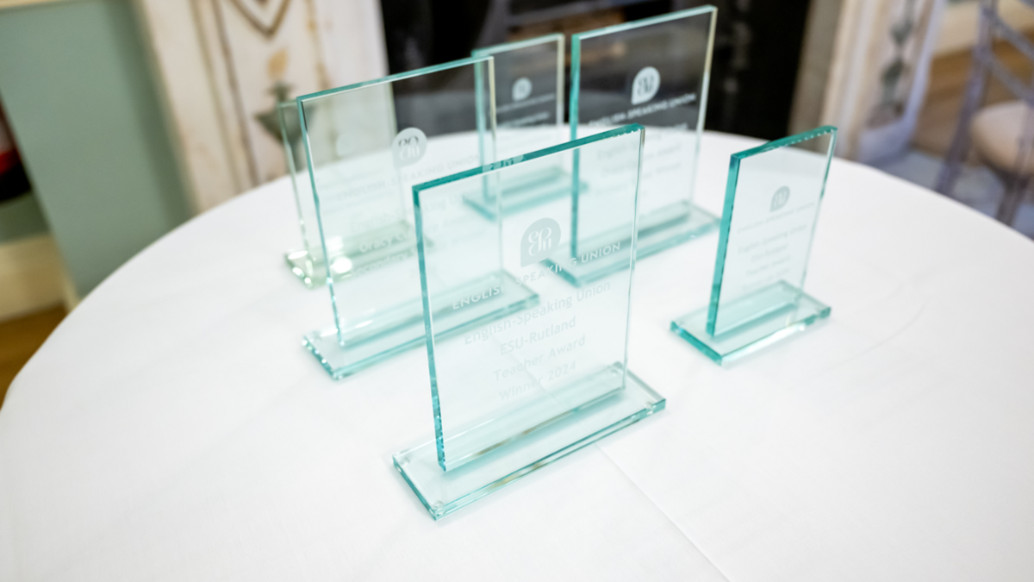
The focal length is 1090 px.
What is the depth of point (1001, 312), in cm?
59.1
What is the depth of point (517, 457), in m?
0.504
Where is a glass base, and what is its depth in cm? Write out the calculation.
Position in the image: (524, 448)
Edge pixels: (414, 492), (658, 395)
Size in the image = sqrt((658 - 414)^2 + (492 - 395)^2) = 263 px
Physical size: about 12.2 cm
Depth = focal length * physical size / size in the image = 1090 * 12.2 / 263 = 50.6 cm
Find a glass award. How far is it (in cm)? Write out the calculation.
Position in the image: (532, 346)
Edge pixels: (482, 495), (563, 144)
Size in the image = sqrt((563 - 482)^2 + (495 - 144)^2) = 360 px
Physical size: about 16.7 cm
Depth = focal length * physical size / size in the image = 1090 * 16.7 / 360 = 50.6 cm
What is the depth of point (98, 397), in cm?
54.9
